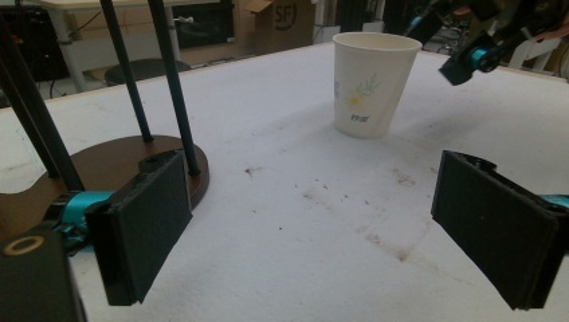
Q1. Quick one: is the cup under 2 centimetres wide? (yes/no)
A1. no

Q2. Measure longest side of the cup. Reply in plain English.
A2. Around 10.0 centimetres, longest side.

